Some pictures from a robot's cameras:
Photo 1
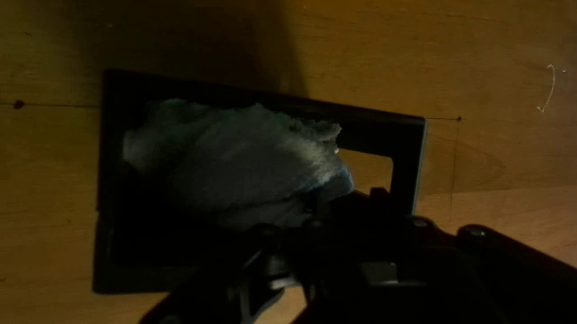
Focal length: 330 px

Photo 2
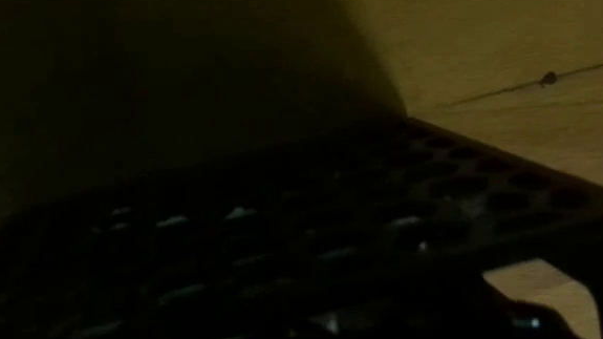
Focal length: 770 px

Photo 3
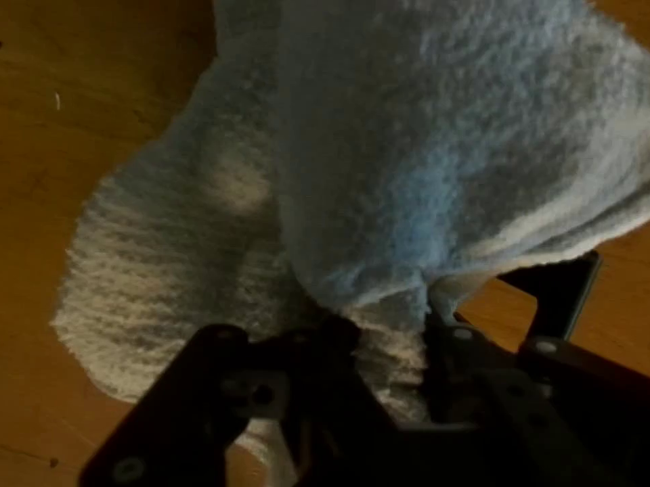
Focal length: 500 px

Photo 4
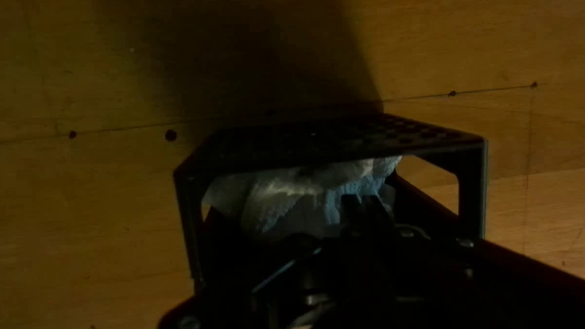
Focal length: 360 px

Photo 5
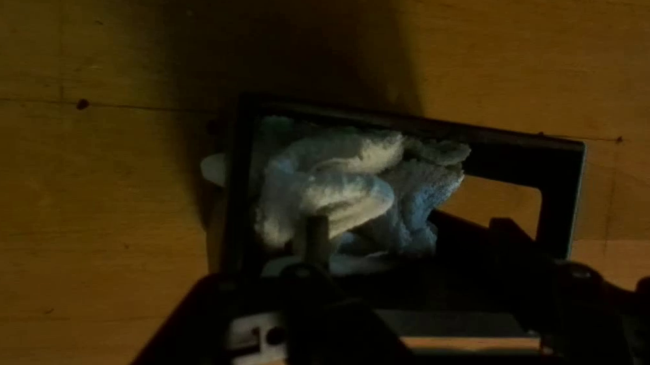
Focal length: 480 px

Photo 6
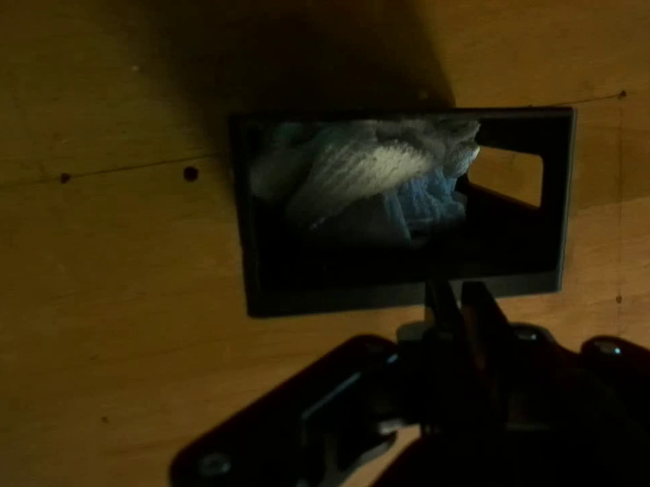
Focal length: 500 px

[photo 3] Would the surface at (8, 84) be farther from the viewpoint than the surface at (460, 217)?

Yes

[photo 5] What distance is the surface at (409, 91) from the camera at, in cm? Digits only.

30.6

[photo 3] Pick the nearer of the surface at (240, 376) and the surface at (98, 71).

surface at (240, 376)

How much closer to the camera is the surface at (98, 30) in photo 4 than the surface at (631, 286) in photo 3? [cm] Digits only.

5.3

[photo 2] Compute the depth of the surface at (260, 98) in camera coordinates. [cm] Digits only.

25.2

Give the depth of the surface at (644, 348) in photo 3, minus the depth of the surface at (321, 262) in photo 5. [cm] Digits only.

17.4

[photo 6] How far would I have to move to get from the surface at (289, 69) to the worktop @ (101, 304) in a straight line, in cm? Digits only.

18.9

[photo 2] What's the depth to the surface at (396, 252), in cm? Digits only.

14.5

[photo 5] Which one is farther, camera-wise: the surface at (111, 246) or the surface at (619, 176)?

surface at (619, 176)

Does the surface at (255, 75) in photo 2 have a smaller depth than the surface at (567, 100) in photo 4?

Yes

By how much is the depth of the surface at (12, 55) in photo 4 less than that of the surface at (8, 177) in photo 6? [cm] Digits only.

5.2

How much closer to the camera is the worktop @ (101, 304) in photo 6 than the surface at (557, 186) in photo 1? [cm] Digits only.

6.6

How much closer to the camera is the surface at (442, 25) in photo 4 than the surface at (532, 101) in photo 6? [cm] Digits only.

5.1

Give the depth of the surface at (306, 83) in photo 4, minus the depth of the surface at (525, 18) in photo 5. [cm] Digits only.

-4.8

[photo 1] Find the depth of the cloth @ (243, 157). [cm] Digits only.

16.6

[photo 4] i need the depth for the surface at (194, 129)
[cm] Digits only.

27.3

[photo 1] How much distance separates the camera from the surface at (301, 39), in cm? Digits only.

26.6

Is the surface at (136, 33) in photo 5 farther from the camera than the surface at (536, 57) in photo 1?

No

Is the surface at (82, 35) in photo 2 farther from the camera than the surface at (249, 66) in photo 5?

No

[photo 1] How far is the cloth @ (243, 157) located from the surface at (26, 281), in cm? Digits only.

18.7

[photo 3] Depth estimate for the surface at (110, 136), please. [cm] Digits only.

26.9

